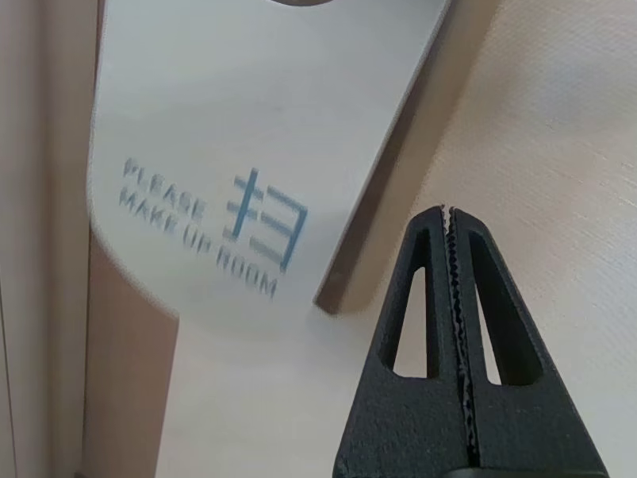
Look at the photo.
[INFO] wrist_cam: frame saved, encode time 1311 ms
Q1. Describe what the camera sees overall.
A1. A pale card with printed text and a Chinese character lies at an angle against a light, textured surface. The tip of a dark two-fingered gripper points in from the lower right, with its fingers closed together. A brownish strip and pale vertical edges run along the left side.

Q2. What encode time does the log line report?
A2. 1311 ms

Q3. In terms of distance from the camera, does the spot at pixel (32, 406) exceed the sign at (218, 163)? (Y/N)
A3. Y.

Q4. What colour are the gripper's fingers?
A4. Black or very dark grey

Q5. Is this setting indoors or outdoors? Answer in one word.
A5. Indoors

